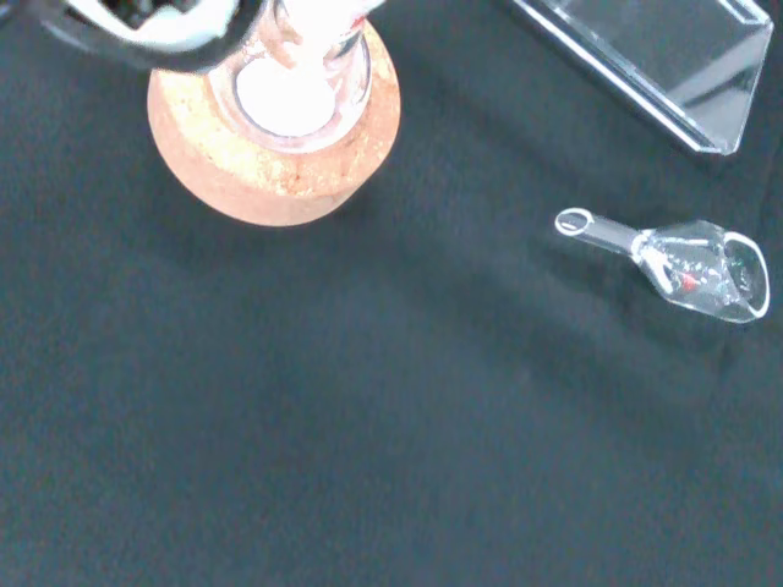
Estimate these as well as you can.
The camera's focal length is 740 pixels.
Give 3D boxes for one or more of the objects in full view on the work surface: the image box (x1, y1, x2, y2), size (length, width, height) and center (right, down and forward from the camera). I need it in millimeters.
- round cork stand: [148, 23, 401, 226]; [78, 52, 29]; [-34, -50, 247] mm

